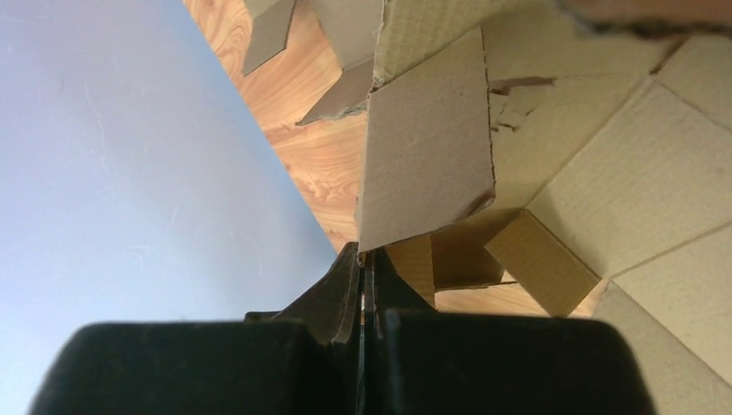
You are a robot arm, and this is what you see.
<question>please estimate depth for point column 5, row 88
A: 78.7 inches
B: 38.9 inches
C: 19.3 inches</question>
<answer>C: 19.3 inches</answer>
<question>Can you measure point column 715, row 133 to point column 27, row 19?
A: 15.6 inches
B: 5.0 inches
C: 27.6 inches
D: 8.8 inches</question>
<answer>C: 27.6 inches</answer>
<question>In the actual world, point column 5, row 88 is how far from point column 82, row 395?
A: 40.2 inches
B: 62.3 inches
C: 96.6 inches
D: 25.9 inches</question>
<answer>D: 25.9 inches</answer>
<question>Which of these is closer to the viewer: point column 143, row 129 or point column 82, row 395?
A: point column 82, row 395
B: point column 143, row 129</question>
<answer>A: point column 82, row 395</answer>
